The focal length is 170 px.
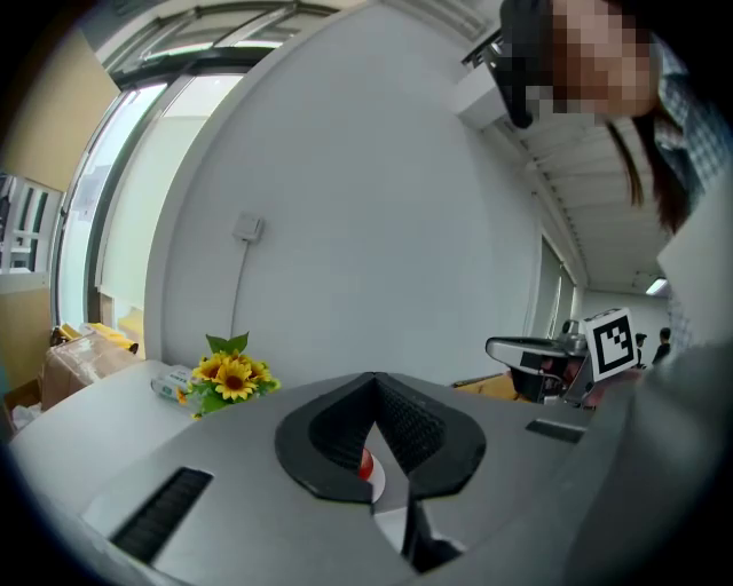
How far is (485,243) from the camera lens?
2.827 feet

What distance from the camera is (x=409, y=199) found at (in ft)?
2.199

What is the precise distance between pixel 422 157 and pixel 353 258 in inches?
23.59

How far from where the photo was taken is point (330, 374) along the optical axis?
609 millimetres

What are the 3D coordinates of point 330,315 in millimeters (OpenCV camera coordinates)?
(-137, 88, 598)

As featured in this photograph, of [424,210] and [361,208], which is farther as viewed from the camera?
[424,210]

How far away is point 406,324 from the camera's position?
2.319 feet

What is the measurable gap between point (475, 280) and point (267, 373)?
99.0cm

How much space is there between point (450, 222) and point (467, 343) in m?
0.653

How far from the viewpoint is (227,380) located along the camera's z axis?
10.67 inches

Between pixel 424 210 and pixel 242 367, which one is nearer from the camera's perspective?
pixel 242 367

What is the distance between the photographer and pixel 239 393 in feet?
0.857

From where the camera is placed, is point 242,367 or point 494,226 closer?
point 242,367

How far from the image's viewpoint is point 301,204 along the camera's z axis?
1.752ft

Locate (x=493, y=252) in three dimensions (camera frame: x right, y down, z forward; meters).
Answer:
(0.741, -0.229, 0.894)

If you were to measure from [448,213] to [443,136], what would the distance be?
47.6cm

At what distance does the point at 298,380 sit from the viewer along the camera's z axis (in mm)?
570
